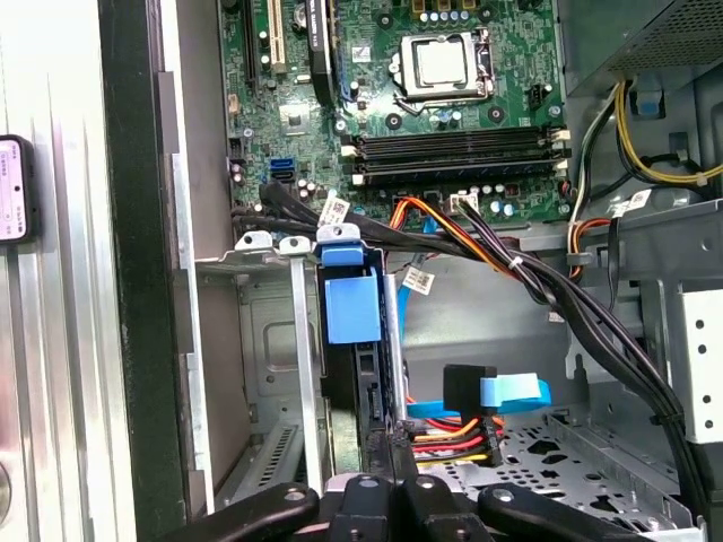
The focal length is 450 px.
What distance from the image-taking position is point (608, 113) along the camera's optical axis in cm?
31.6

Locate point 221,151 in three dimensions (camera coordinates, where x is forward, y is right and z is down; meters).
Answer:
(0.304, -0.095, -0.085)

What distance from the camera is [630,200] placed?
0.843 feet

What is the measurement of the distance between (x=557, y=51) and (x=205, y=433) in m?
0.346

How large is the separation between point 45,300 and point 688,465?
415 mm

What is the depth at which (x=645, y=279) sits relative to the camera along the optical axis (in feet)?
0.819

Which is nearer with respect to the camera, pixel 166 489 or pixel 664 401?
pixel 166 489

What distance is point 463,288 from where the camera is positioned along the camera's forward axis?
0.339 metres

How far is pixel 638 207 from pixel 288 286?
0.231 m

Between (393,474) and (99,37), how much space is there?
0.183 metres

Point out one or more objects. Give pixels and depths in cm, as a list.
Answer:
- disk [351, 306]: 18.0 cm

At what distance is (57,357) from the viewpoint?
13.19 inches

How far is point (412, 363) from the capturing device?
33.7 centimetres

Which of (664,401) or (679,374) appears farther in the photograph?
(664,401)

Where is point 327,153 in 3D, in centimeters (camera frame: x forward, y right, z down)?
(32.1, -2.5, -8.8)

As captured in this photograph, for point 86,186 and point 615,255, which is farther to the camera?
point 86,186

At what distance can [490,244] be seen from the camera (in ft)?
0.884

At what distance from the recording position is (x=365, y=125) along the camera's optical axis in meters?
0.321
